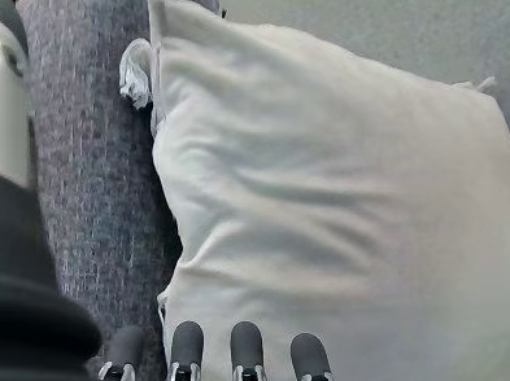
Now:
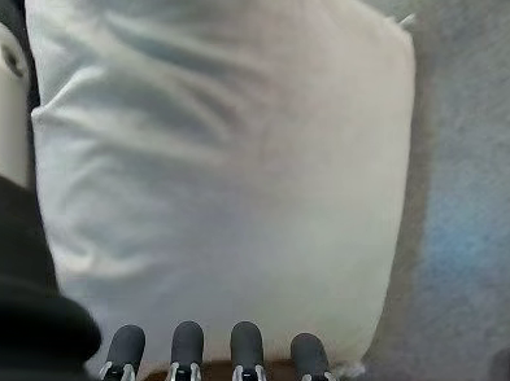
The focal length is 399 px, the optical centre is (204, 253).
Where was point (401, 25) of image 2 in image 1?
[480, 88]
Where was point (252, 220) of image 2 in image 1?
[396, 335]
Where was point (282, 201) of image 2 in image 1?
[421, 309]
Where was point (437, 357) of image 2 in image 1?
out of view
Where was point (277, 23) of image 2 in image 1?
[386, 139]
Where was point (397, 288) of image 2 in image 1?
out of view
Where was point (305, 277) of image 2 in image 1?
[450, 377]
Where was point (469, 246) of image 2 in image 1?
out of view
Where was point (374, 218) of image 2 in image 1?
[506, 299]
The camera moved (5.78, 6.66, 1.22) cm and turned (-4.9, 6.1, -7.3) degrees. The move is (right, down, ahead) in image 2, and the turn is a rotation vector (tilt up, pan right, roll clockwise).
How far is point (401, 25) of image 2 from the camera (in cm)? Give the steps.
In image 1: (480, 88)
Lens distortion: too large to triangulate
Depth ≈ 45.6 cm
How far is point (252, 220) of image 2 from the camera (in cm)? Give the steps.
In image 1: (396, 335)
Lens distortion: small
Corrected for the turn = (396, 335) rotated by (4.9, -6.1, 7.3) degrees = (335, 317)
Disparity in y = 317 - 220 = 97 px
Pixels from centre = 317 - 253 = 64 px
Depth = (focal length × move down - pixels from centre × move ahead) / disparity = (399 × 6.66 - 64 × 1.22) / 97 = (2657.34 - 78.08) / 97 = 2579.26 / 97 = 26.6 cm
